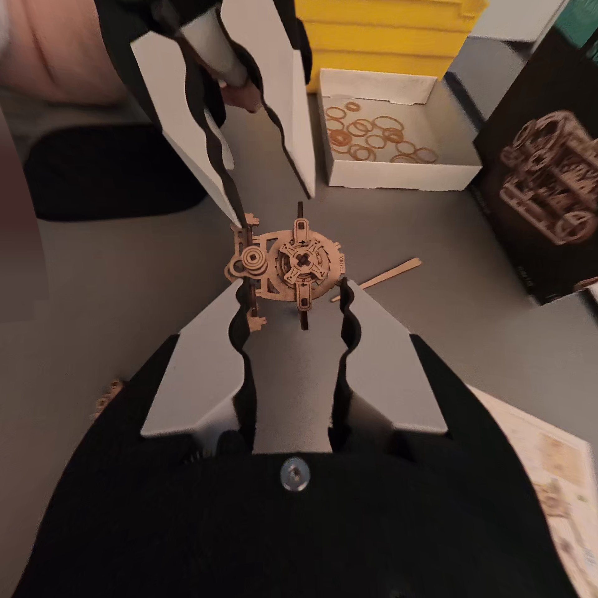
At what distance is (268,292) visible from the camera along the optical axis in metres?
0.145

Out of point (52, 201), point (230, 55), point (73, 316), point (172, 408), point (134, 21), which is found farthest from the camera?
point (52, 201)

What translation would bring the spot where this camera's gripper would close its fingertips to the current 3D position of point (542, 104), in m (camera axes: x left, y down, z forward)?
(-0.215, -0.157, 0.067)

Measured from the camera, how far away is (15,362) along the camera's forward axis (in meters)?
0.189

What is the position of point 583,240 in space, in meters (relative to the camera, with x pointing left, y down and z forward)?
(-0.228, -0.047, 0.201)

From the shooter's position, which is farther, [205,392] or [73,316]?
[73,316]

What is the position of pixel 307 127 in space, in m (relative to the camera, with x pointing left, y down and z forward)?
(-0.004, -0.089, 0.130)

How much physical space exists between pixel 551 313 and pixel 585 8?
0.238 meters

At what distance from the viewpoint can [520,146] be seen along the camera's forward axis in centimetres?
24.2

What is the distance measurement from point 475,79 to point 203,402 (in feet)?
2.074

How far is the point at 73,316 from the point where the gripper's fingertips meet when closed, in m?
0.195

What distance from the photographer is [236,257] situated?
14.6 cm

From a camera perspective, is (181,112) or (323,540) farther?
(181,112)

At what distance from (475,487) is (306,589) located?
0.125 ft

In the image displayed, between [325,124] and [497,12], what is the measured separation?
3.179m

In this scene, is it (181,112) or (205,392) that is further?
(181,112)

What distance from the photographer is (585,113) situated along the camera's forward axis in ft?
0.632

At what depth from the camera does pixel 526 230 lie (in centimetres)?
24.5

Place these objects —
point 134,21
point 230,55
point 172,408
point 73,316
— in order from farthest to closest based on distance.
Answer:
point 73,316, point 230,55, point 134,21, point 172,408

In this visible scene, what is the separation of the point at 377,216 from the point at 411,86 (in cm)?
23.7

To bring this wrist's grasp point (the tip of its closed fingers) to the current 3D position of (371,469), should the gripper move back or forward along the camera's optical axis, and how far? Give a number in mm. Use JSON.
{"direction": "back", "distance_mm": 102}

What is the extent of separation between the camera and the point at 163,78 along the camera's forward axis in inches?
5.09

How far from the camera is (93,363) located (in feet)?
0.635

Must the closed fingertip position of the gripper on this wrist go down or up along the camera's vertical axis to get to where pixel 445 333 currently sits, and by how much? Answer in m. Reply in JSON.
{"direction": "down", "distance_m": 0.044}

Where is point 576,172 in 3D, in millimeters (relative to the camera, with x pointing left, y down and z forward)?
(-223, -102, 202)

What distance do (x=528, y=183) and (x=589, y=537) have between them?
0.278 metres

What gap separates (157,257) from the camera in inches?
9.33
